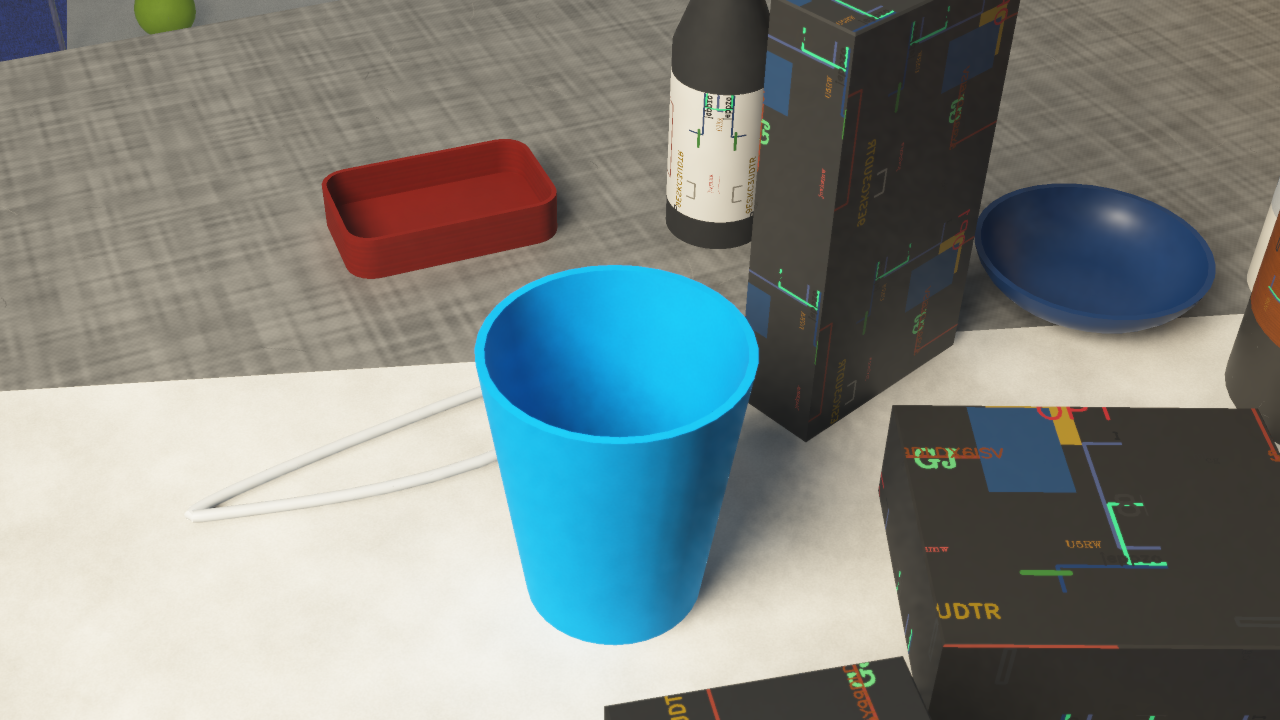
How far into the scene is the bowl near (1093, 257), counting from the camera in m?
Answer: It's about 0.696 m away.
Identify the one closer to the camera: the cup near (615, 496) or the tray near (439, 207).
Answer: That's the cup.
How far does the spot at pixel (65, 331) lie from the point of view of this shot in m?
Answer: Depth: 0.646 m.
